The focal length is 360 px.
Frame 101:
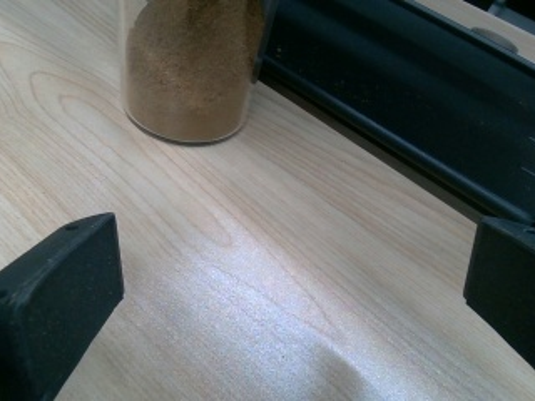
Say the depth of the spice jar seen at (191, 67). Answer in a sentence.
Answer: The depth of the spice jar seen at (191, 67) is 10.6 cm.
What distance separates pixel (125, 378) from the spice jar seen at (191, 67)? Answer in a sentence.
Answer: The direct distance between pixel (125, 378) and the spice jar seen at (191, 67) works out to 8.3 cm.
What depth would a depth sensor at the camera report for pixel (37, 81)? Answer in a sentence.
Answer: Relative to the camera, pixel (37, 81) sits at a depth of 12.8 cm.
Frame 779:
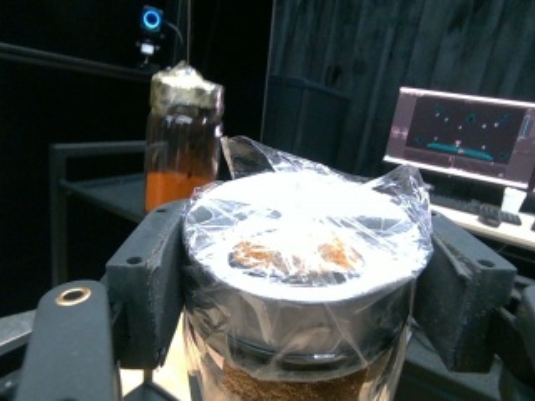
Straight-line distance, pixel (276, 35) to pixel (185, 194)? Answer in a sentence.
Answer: The real-world distance between pixel (276, 35) and pixel (185, 194) is approximately 223.2 cm.
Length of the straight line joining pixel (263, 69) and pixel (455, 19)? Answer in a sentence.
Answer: Going straight from pixel (263, 69) to pixel (455, 19) covers 105.3 cm.
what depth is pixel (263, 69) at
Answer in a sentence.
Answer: Pixel (263, 69) has a depth from the camera of 142.5 cm.
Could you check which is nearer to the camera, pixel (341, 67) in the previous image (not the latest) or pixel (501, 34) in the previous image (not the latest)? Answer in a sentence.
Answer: Comparing how far pixel (341, 67) in the previous image (not the latest) and pixel (501, 34) in the previous image (not the latest) are from the camera, the nearer is pixel (341, 67) in the previous image (not the latest).
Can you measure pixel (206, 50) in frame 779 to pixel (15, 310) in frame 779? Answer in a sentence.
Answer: The distance from pixel (206, 50) in frame 779 to pixel (15, 310) in frame 779 is 117.6 cm.
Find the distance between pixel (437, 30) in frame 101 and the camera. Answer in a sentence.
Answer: Along the camera's viewing axis, pixel (437, 30) in frame 101 is 23.0 cm out.
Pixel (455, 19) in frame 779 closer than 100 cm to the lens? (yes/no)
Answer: no
